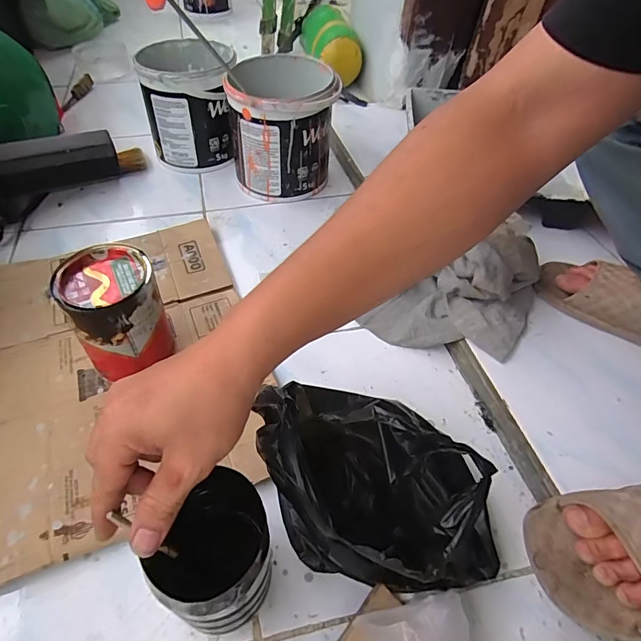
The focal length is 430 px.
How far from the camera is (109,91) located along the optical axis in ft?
3.385

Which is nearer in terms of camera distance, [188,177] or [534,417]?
[534,417]

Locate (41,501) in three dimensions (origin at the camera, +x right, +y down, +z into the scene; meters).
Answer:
(-0.270, 0.174, 0.407)

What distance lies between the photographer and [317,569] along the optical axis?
1.311ft

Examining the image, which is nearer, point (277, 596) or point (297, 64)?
point (277, 596)

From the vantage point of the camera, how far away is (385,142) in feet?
2.827

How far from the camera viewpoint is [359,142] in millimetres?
860

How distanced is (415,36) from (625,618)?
97.9cm

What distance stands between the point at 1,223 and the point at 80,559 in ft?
1.780

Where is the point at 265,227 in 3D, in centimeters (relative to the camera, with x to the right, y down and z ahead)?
(-9.4, -15.8, 71.3)

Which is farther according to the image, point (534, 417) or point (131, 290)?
point (534, 417)

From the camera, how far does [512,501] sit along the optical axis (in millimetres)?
460

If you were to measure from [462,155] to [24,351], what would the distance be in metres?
0.546

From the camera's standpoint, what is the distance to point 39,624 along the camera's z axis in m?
0.361

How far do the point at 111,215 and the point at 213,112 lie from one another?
25.8cm

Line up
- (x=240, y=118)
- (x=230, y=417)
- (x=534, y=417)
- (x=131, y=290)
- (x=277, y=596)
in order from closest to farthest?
(x=230, y=417)
(x=277, y=596)
(x=131, y=290)
(x=534, y=417)
(x=240, y=118)

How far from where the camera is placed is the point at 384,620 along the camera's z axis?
35.3cm

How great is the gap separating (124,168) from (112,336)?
470 mm

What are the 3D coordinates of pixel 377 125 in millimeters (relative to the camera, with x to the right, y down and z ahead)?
(120, -422, 914)

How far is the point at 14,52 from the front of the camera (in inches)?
27.99

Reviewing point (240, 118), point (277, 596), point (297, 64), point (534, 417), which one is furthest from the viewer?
point (297, 64)

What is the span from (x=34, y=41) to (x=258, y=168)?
0.965 m

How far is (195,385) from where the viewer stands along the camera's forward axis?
22.8 cm
